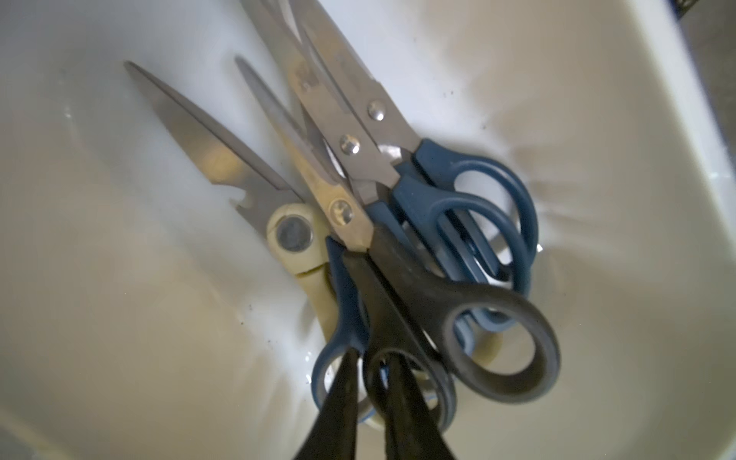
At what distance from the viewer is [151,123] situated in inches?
4.12

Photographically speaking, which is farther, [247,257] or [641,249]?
[247,257]

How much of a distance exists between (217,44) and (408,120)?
0.08 meters

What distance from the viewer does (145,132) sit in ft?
0.34

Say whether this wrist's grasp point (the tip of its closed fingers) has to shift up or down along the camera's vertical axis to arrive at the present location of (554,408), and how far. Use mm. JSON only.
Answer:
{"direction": "down", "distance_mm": 23}

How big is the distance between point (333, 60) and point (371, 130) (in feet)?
0.10

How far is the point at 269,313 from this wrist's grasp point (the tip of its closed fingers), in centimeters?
6.0

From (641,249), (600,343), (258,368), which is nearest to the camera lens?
(641,249)

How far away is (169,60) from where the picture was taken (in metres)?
0.10

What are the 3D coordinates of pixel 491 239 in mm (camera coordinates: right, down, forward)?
(56, 7, 118)

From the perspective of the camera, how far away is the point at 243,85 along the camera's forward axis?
103mm

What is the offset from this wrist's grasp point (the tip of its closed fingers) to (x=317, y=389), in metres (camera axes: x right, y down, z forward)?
(-0.022, 0.016, 0.015)

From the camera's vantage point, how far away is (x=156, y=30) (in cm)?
9.8

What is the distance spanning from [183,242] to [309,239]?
6.0 cm

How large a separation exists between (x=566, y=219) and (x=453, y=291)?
2.55 inches

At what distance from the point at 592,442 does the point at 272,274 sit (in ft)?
0.46

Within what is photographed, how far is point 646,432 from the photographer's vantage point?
0.09 metres

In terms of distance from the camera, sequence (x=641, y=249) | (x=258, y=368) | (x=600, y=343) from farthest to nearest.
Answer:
(x=258, y=368) → (x=600, y=343) → (x=641, y=249)

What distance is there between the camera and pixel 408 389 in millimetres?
75

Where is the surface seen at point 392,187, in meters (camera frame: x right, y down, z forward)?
(0.009, -0.013, 0.100)

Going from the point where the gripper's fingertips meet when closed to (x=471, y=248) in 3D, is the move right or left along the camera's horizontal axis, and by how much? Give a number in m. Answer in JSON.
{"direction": "right", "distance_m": 0.041}

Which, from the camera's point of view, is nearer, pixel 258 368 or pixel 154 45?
pixel 154 45

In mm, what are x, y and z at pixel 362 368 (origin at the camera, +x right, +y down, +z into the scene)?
(-3, 53, 100)

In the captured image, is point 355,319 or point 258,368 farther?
point 258,368

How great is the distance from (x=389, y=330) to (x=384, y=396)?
29mm

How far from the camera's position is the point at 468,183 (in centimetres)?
11.6

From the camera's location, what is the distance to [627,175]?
0.07 meters
